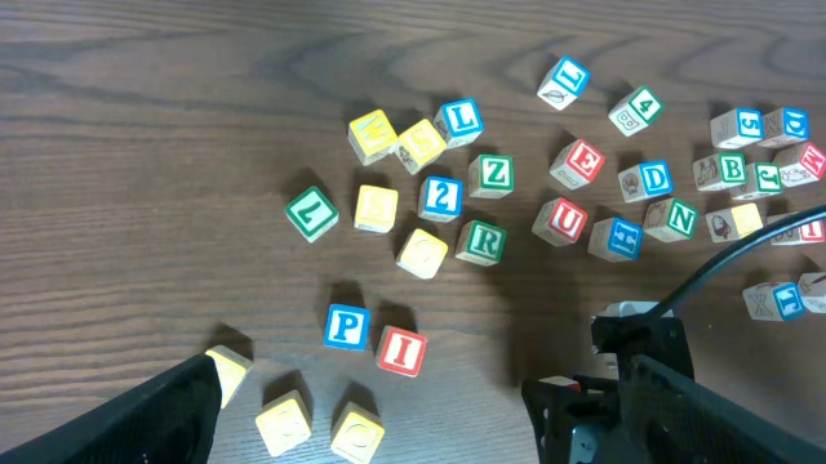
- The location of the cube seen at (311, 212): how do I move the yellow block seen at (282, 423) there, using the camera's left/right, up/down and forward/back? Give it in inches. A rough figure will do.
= 1 right, 6 up and 1 forward
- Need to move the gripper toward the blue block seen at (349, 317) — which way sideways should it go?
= left
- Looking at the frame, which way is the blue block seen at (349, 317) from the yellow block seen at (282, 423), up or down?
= up
